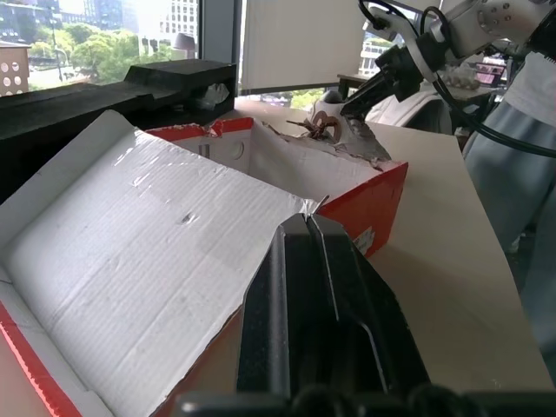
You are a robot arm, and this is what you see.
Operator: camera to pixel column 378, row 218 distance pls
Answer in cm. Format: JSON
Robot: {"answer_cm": 28.5}
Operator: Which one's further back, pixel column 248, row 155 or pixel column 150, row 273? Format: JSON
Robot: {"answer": "pixel column 248, row 155"}
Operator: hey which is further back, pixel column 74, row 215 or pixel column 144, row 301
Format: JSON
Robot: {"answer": "pixel column 74, row 215"}
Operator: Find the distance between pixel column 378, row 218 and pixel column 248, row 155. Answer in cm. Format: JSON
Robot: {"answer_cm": 16.6}
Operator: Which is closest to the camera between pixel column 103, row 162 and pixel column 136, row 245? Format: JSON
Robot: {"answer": "pixel column 136, row 245"}
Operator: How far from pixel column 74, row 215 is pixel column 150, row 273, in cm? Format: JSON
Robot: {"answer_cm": 9.0}
